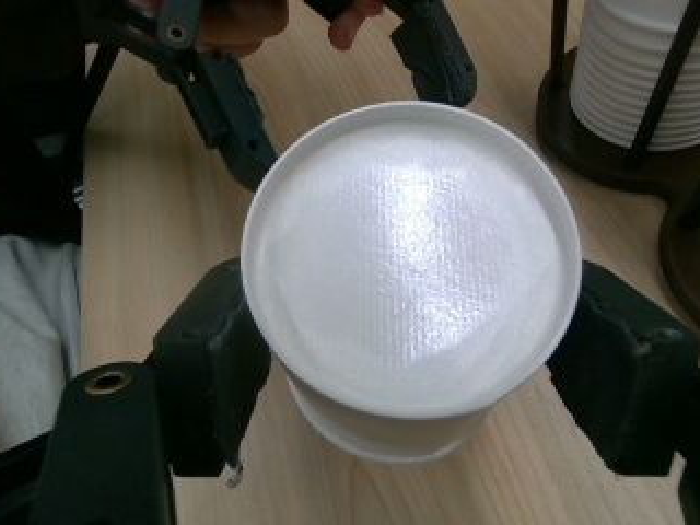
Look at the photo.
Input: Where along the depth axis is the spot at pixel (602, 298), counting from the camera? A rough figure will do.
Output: 78 millimeters
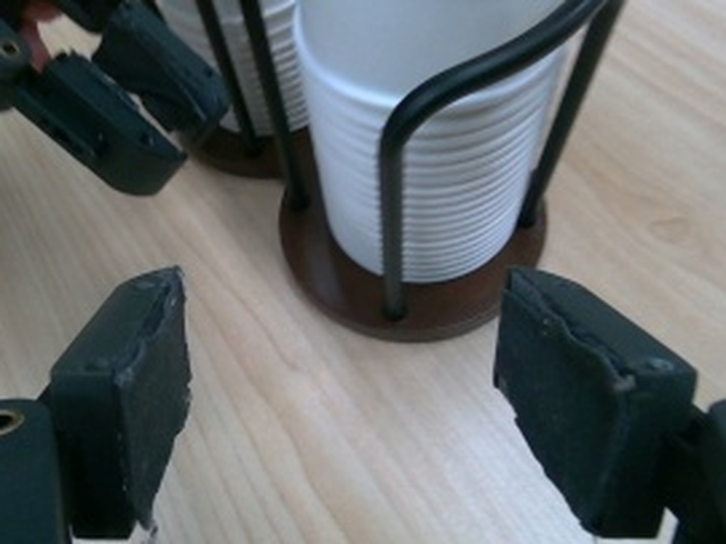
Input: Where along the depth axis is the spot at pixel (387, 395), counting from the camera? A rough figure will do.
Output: 218 millimeters
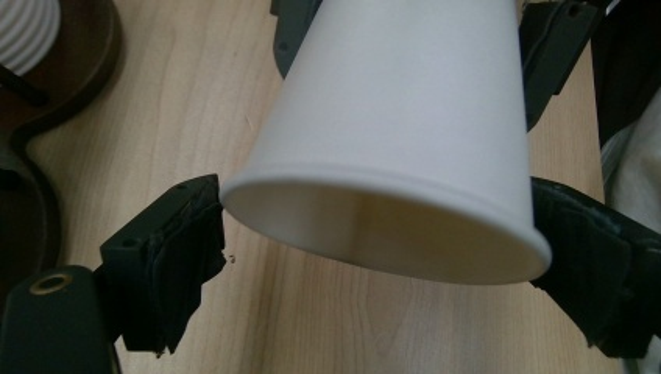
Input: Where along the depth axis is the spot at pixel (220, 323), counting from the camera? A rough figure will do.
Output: 148 millimeters
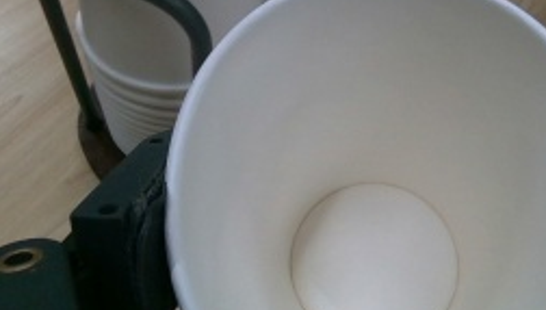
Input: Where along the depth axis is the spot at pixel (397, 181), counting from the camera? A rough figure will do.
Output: 128 millimeters
